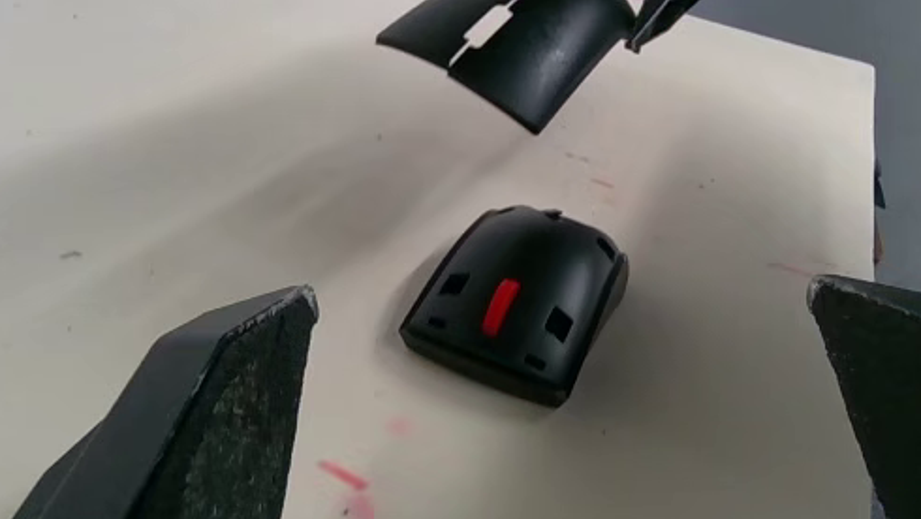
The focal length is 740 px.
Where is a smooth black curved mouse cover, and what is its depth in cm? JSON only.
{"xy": [508, 313], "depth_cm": 22.7}
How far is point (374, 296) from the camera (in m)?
0.26
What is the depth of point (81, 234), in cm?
25.8
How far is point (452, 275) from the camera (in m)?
0.24
